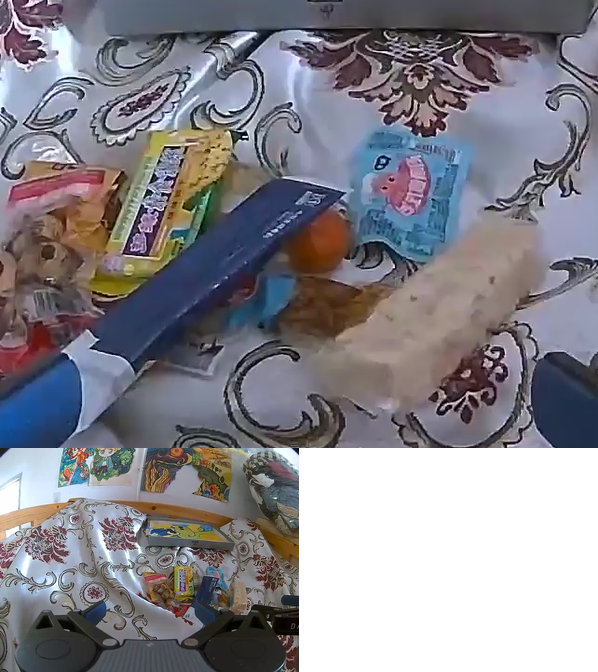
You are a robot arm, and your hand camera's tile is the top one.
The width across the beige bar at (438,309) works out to 40 mm.
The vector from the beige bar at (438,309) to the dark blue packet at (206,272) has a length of 102 mm.
